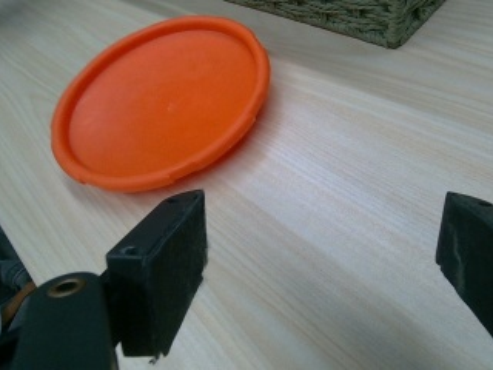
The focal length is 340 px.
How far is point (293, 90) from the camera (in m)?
0.223
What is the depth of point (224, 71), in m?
0.232
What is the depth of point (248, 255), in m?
0.165
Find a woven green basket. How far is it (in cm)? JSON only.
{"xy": [379, 20], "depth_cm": 21.5}
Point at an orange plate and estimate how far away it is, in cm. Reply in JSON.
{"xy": [160, 102], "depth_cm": 23.5}
